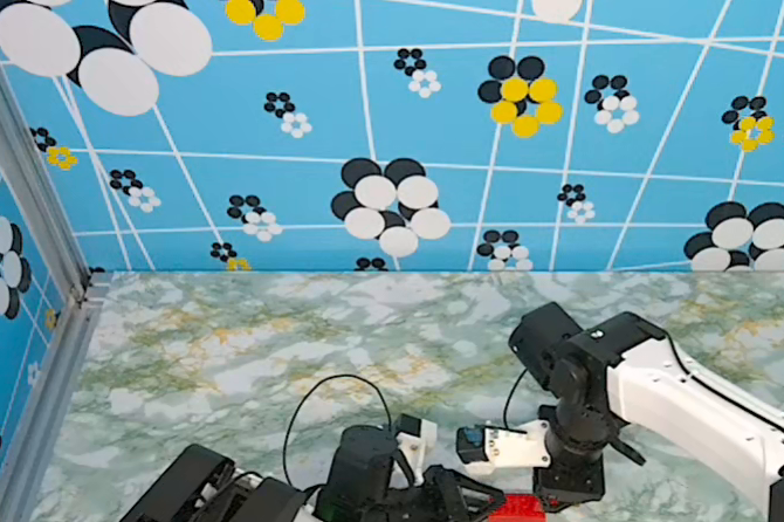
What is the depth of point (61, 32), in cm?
97.5
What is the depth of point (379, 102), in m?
1.061
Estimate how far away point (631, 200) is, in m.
1.181
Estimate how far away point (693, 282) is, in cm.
123.6
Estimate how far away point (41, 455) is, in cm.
106.6
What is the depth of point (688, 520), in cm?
98.8
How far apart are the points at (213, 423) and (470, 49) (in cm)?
54.9
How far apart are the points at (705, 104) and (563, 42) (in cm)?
20.3
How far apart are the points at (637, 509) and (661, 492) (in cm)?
4.0
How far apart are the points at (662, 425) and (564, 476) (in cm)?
19.6
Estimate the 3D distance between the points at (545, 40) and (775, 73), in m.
0.280
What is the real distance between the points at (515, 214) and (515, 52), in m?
0.250
